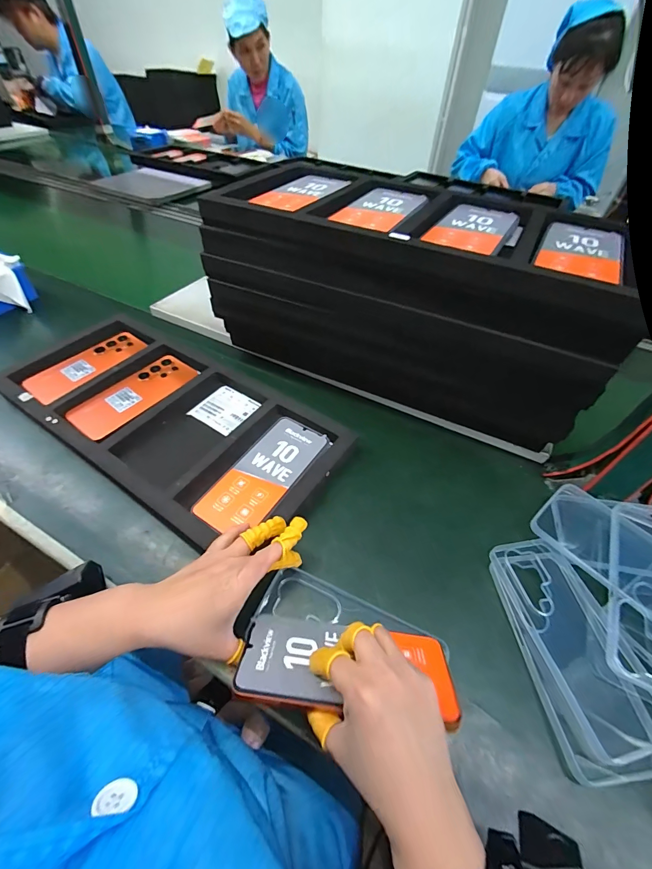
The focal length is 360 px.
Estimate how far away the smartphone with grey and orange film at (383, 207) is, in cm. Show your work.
Edge pixels: (328, 219), (427, 198)
Real size across the line of sight ≈ 12.5 cm
Apparent size = √((427 − 328)² + (219 − 198)²) = 101 px
Distance = focal length × real size / apparent size = 360 × 12.5 / 101 = 44.6 cm
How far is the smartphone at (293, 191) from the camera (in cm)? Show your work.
Edge pixels: (249, 202), (350, 181)
Real size across the line of sight ≈ 13.9 cm
Apparent size = √((350 − 249)² + (202 − 181)²) = 103 px
Distance = focal length × real size / apparent size = 360 × 13.9 / 103 = 48.6 cm
